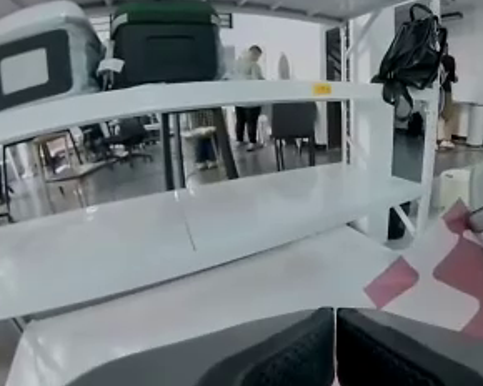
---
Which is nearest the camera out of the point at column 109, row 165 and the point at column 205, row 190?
point at column 205, row 190
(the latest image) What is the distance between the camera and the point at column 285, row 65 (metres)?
3.70
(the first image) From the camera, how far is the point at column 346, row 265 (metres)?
1.15
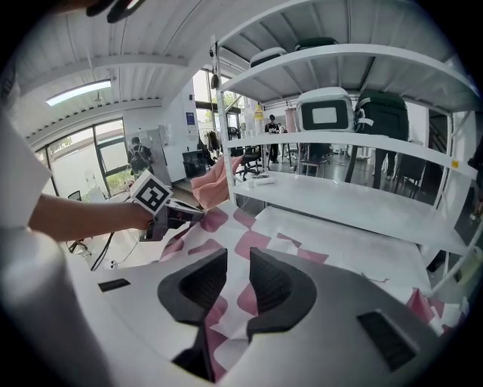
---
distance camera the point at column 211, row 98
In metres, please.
3.84
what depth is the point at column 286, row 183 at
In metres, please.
0.91
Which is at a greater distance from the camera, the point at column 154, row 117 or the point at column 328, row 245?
point at column 154, row 117
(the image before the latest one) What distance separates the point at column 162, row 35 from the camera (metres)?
0.59
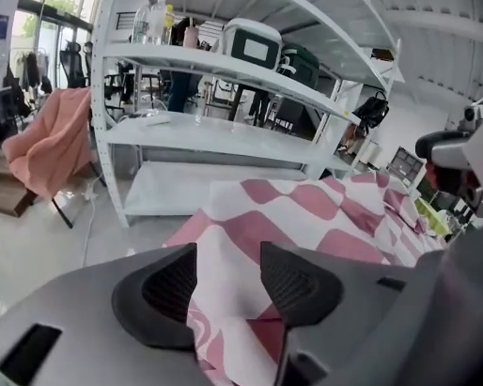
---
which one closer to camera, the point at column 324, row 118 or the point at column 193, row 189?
point at column 193, row 189
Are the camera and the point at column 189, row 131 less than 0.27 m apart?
no
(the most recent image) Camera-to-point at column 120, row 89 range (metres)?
1.38
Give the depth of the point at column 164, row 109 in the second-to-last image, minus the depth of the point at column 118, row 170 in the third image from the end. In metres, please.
-1.28
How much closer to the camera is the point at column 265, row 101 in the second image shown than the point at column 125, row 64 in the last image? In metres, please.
0.66
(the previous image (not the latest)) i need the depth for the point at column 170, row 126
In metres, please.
2.94
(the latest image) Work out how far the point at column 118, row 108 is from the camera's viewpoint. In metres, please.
1.62
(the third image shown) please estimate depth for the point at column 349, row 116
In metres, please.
0.79
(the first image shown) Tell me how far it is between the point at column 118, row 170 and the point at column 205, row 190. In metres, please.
3.32
